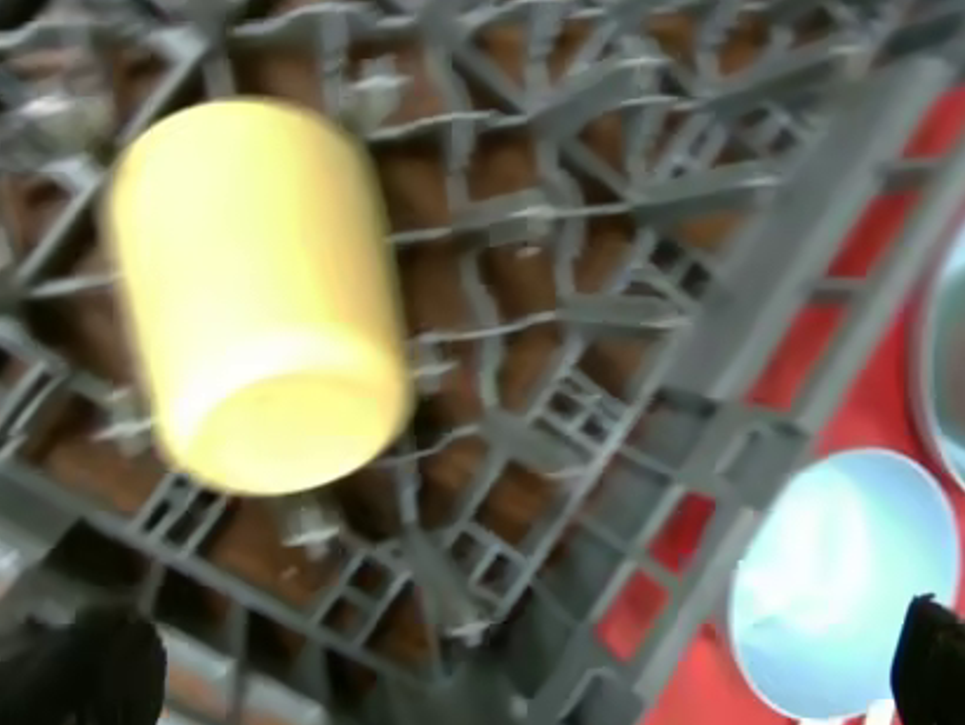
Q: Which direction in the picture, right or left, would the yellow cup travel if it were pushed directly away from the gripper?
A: left
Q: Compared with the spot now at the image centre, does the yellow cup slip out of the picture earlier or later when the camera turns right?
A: earlier
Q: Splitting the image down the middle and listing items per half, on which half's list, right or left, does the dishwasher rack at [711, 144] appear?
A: right
